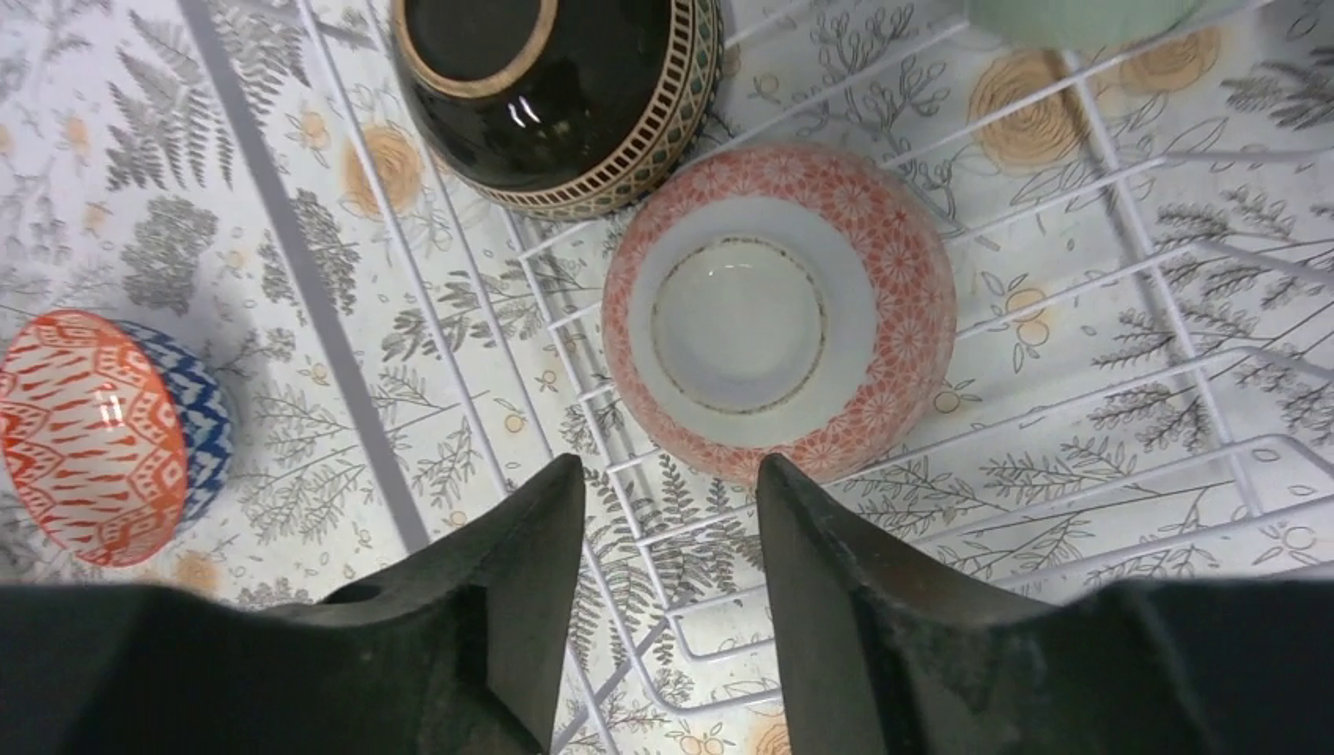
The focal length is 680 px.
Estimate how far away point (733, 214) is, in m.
0.184
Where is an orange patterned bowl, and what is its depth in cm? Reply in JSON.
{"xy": [90, 425], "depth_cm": 34.0}
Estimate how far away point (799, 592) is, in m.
0.102
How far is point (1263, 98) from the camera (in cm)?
20.7
